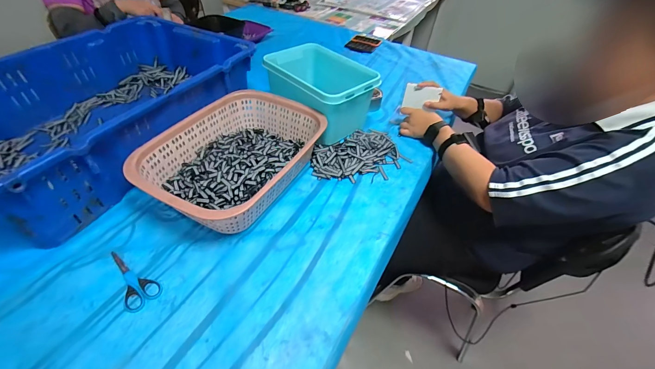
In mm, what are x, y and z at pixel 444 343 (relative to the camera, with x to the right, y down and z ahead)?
(442, 603, 1120)

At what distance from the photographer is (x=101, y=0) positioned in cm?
116.5

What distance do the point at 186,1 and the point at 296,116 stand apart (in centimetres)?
185.9

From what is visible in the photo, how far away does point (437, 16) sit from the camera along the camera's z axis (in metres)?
2.316

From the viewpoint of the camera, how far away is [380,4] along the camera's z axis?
5.535ft

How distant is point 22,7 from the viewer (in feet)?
4.845

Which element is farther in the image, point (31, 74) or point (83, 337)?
point (31, 74)

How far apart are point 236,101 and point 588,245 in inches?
34.32

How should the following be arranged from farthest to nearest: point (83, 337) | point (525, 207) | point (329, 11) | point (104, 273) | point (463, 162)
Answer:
point (329, 11)
point (463, 162)
point (525, 207)
point (104, 273)
point (83, 337)

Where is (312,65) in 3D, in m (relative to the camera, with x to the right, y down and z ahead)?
(-0.043, -0.353, 0.874)

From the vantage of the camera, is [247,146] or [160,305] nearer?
[160,305]

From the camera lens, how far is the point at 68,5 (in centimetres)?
110.2

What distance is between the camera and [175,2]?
4.752ft

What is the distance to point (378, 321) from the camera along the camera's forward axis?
115.7 cm

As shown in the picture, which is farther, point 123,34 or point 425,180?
point 123,34

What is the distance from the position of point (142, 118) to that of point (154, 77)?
485mm

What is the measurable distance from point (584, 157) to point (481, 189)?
185mm

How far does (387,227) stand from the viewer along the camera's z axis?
0.599 metres

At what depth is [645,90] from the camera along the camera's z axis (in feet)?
1.868

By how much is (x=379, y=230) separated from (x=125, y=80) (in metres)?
0.904

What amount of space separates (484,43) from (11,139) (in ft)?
8.813

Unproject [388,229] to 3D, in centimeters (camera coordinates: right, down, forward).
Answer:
(12.4, 9.0, 59.7)

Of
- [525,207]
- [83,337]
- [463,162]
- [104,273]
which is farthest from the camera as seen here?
[463,162]
